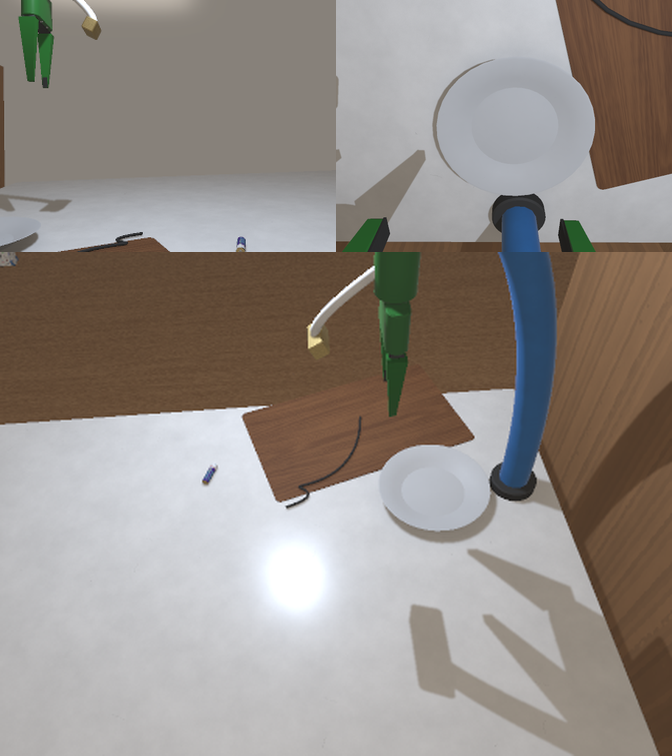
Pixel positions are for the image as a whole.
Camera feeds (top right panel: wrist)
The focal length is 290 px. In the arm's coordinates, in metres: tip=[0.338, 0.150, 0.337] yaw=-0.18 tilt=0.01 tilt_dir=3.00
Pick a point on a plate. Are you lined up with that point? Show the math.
Plate: at (515, 126)
Spot straight below the gripper: (491, 61)
Gap right in the picture ≈ 0.035 m
Gap up in the picture ≈ -0.100 m
Picture right, in the arm's axes = (cos(yaw), sin(yaw)) = (cos(-0.18), sin(-0.18)) = (0.984, -0.179)
Picture up, in the arm's axes = (-sin(yaw), cos(yaw)) = (0.179, 0.984)
Move = gap right × picture right + gap up × picture up = 0.035 × (0.984, -0.179) + (-0.100) × (0.179, 0.984) = (0.017, -0.105) m
New position = tip + move = (0.338, 0.150) + (0.017, -0.105) = (0.355, 0.045) m
Length of the move = √(0.017² + (-0.105)²) = 0.106 m
Lined up (within 0.02 m)? 0.106 ≥ 0.02, so no
